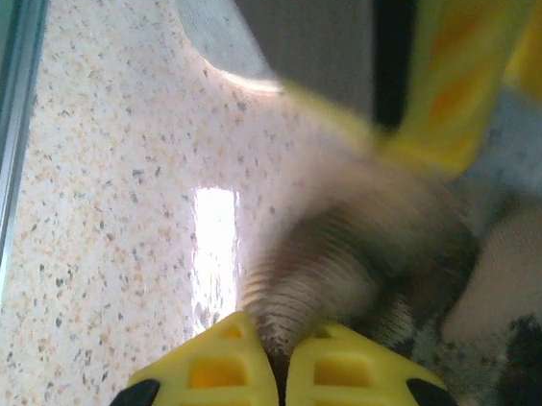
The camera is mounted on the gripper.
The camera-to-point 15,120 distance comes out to 196 millimeters.
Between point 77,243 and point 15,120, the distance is 84 millimeters.
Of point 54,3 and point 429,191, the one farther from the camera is point 54,3.
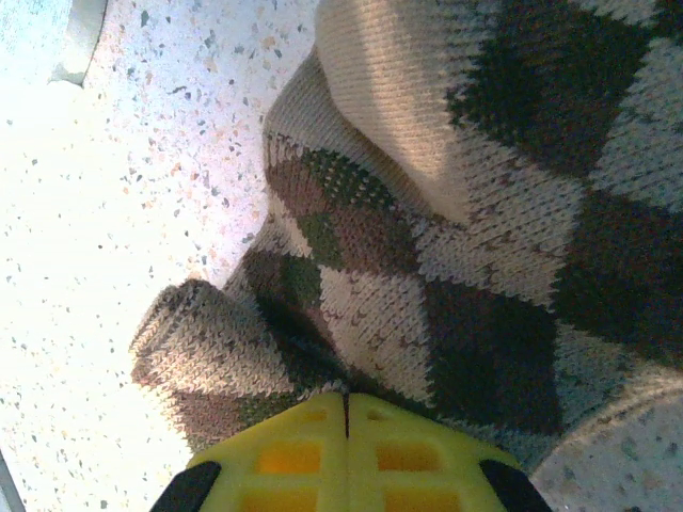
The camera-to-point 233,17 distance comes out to 107 millimeters.
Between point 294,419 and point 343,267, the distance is 29 millimeters.
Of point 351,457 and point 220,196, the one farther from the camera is point 220,196.
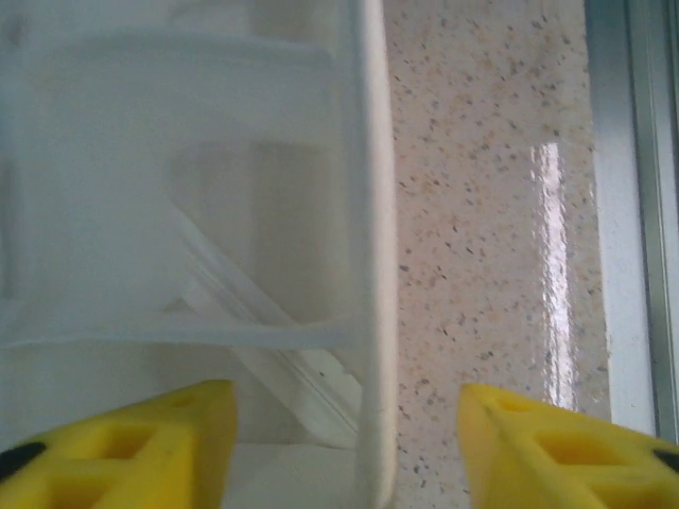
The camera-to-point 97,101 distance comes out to 178 millimeters.
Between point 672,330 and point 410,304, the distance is 102 millimeters.
